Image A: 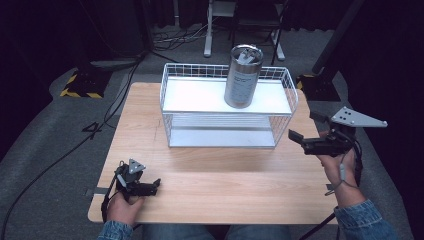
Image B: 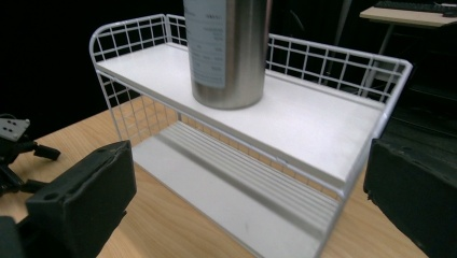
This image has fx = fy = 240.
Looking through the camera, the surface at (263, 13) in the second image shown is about 21.4 centimetres away.
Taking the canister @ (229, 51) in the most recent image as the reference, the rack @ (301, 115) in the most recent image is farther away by 3.6 centimetres.
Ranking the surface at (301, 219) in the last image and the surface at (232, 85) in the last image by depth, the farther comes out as the surface at (301, 219) in the last image.
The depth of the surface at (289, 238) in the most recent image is 33.2 centimetres.
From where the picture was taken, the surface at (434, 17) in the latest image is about 129.8 centimetres away.
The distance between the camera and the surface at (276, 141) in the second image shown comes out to 21.7 centimetres.
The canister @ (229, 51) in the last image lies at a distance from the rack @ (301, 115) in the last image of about 10.5 centimetres.
